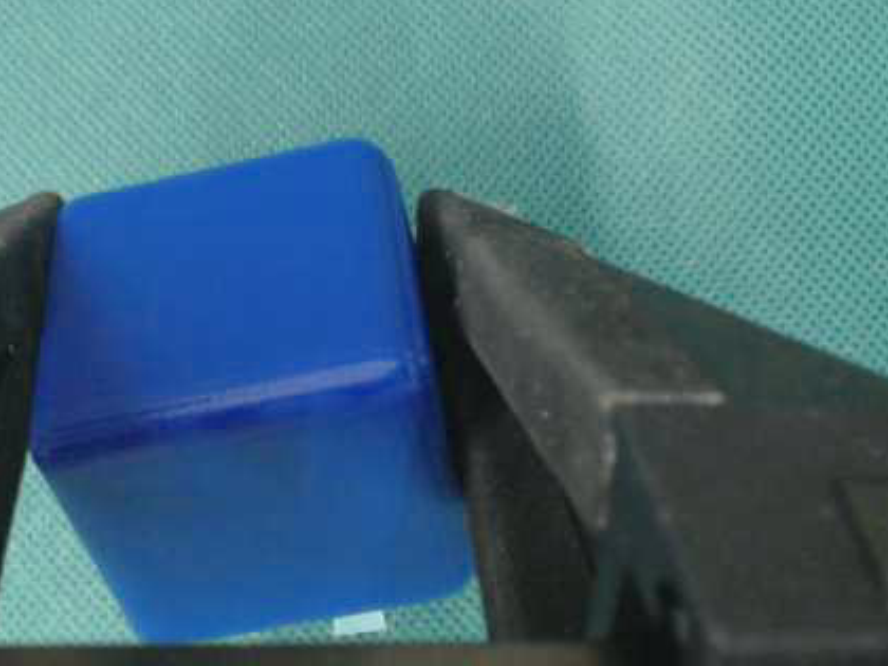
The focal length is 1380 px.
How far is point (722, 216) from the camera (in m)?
0.192
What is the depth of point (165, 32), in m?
0.203
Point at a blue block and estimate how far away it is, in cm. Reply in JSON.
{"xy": [242, 381], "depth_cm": 12.9}
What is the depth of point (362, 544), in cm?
13.8
